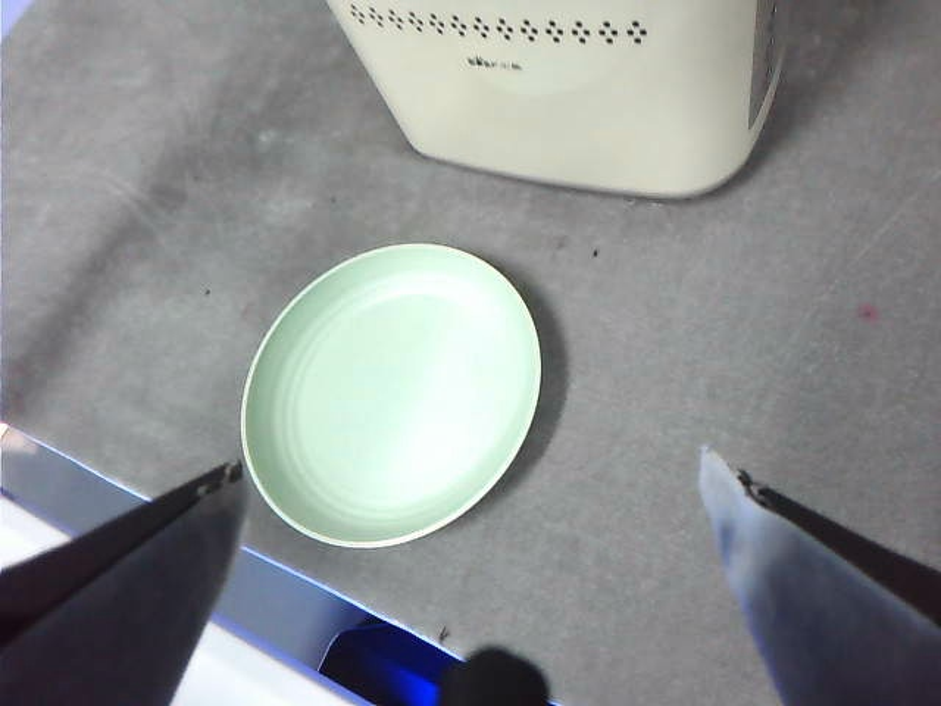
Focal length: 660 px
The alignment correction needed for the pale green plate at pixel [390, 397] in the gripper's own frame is 6 centimetres to the left and 11 centimetres down.
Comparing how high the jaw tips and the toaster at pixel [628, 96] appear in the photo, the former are lower.
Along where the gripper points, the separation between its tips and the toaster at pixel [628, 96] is 25 centimetres.
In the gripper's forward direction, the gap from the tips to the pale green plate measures 27 centimetres.
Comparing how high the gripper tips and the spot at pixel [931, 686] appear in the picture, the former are higher.
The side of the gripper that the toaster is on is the right.
